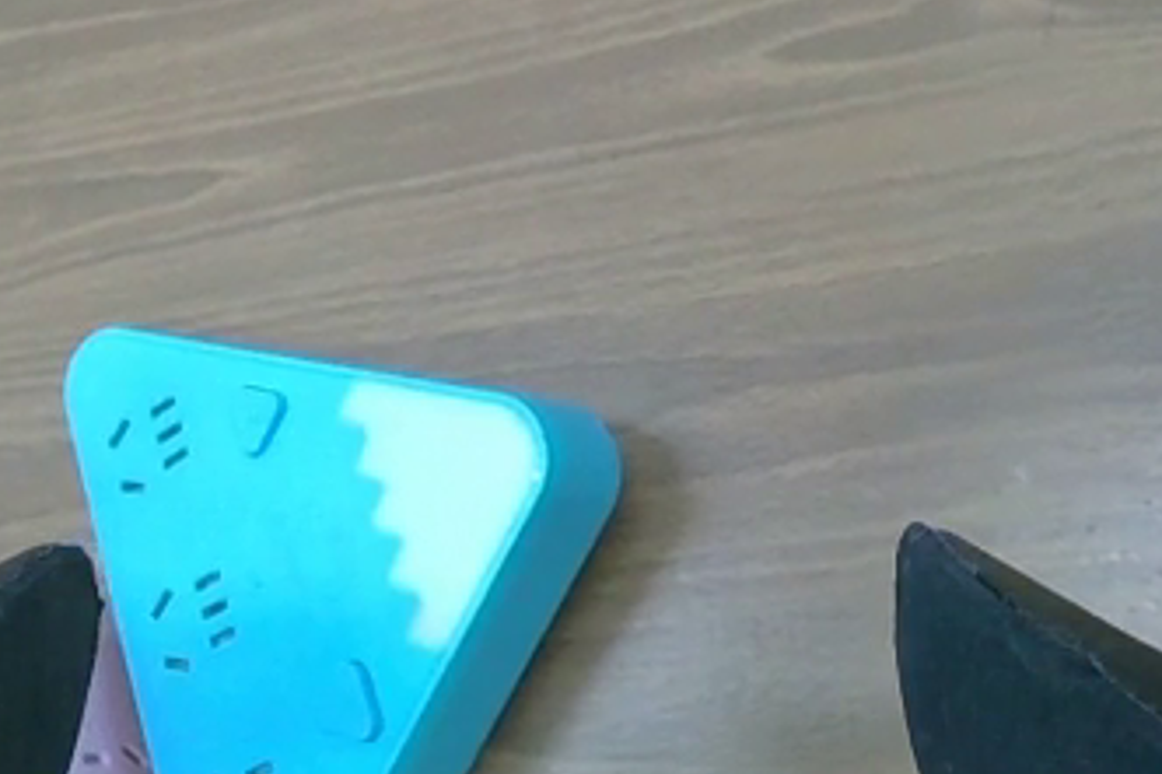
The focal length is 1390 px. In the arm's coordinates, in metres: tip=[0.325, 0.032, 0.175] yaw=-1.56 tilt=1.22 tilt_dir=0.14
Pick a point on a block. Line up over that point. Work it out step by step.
Block: pixel (306, 628)
Where the gripper would land: (774, 697)
Error right in the picture ≈ -0.087 m
Error up in the picture ≈ 0.014 m
Picture right, in the arm's axes = (cos(yaw), sin(yaw)) = (cos(-1.56), sin(-1.56)) = (0.011, -1.000)
Picture up, in the arm's axes = (-sin(yaw), cos(yaw)) = (1.000, 0.011)
Move = error right × picture right + error up × picture up = -0.087 × (0.011, -1.000) + 0.014 × (1.000, 0.011) = (0.013, 0.087) m
Goal = tip + move = (0.325, 0.032) + (0.013, 0.087) = (0.338, 0.119) m
Distance to move = √(0.013² + 0.087²) = 0.088 m
Lined up to begin with (within 0.02 m)? 0.088 ≥ 0.02, so no
